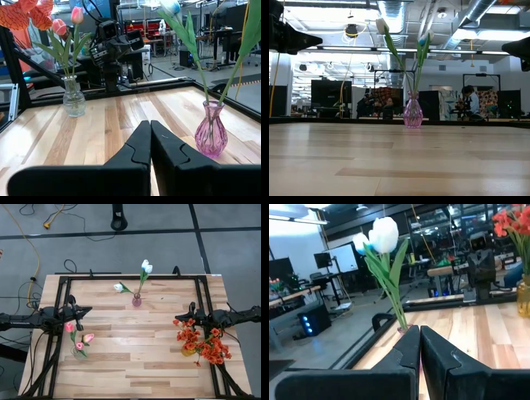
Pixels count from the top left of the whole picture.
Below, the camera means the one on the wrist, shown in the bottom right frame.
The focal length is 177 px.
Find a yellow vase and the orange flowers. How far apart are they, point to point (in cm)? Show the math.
Yellow vase: pixel (529, 297), depth ≈ 51.6 cm
Orange flowers: pixel (525, 220), depth ≈ 40.8 cm
Offset across the image ≈ 19.8 cm
Depth offset = 51.6 - 40.8 = 10.8 cm
Distance = sqrt(offset across the image^2 + depth offset^2) = sqrt(19.8^2 + 10.8^2) = 22.6 cm
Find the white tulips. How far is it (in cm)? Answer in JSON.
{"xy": [382, 234], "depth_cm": 22.6}
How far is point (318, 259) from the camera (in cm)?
385.3
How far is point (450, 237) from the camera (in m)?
4.404
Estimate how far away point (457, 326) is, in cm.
58.3
